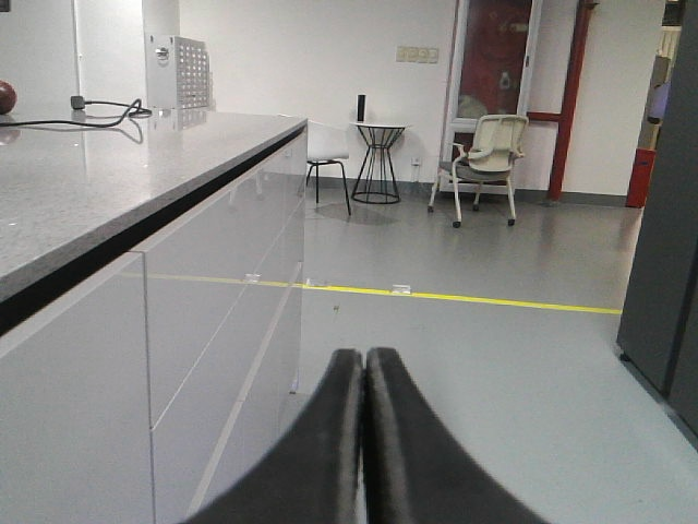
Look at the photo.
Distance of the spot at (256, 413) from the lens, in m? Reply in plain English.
The depth of the spot at (256, 413) is 1.17 meters.
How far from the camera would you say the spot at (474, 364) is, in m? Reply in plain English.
The z-distance from the camera to the spot at (474, 364) is 2.20 meters.
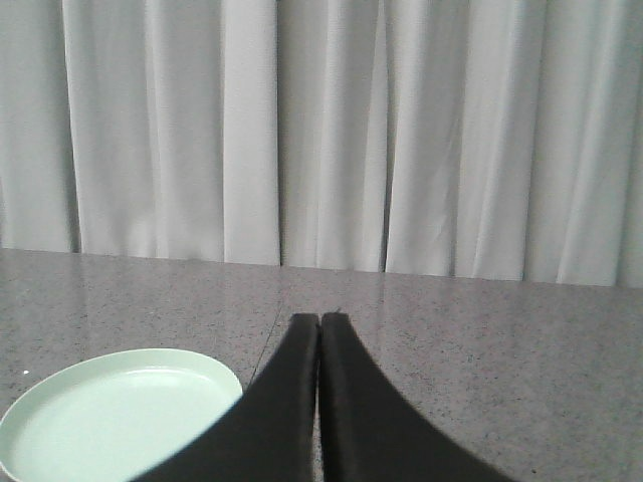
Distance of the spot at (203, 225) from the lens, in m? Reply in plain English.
The depth of the spot at (203, 225) is 0.80 meters.
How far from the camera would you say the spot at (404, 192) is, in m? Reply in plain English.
The z-distance from the camera to the spot at (404, 192) is 0.76 meters.
